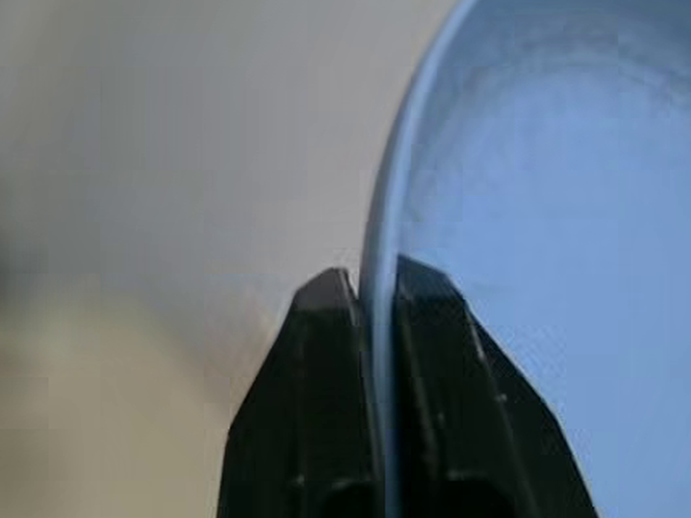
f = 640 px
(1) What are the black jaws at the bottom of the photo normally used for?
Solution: Gripping and holding objects
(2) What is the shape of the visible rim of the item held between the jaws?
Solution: The visible rim is curved, like part of a circle or an oval.
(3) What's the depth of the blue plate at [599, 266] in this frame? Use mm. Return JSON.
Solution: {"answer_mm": 142}
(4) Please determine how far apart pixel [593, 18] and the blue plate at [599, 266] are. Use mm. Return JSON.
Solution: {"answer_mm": 54}
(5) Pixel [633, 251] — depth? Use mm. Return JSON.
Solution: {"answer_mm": 150}
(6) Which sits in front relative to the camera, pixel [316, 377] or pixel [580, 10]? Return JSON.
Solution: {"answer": "pixel [316, 377]"}
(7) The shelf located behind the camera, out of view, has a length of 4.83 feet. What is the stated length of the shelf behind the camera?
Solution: 4.83 feet
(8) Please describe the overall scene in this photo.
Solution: Two black gripper jaws are closed around the rim of a smooth, light blue item that resembles a plate or shallow dish. The background is heavily blurred, with grey and beige tones.
